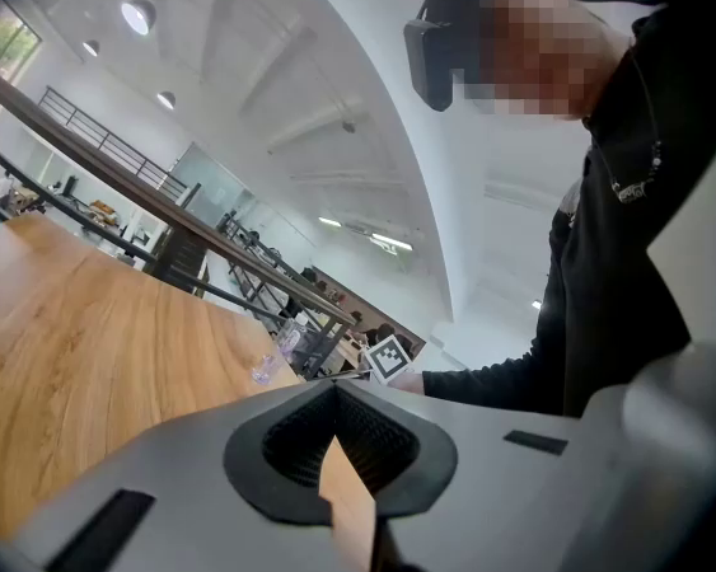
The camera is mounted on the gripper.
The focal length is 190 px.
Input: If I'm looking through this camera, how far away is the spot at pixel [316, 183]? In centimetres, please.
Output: 454 centimetres
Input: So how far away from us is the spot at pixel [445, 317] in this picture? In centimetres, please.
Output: 367 centimetres
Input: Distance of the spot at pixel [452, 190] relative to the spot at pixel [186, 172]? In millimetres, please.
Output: 6550 millimetres
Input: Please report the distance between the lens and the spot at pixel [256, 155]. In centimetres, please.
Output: 436 centimetres
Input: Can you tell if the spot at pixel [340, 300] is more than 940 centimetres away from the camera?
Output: nope
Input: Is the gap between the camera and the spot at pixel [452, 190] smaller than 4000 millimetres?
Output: yep
